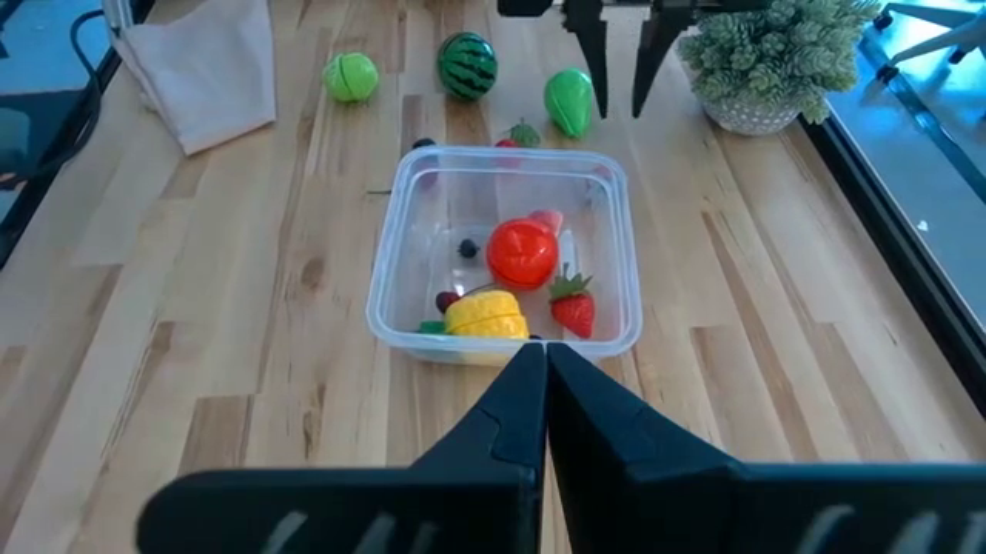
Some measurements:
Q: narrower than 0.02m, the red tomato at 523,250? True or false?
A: false
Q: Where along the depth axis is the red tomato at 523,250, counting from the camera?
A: about 36.7cm
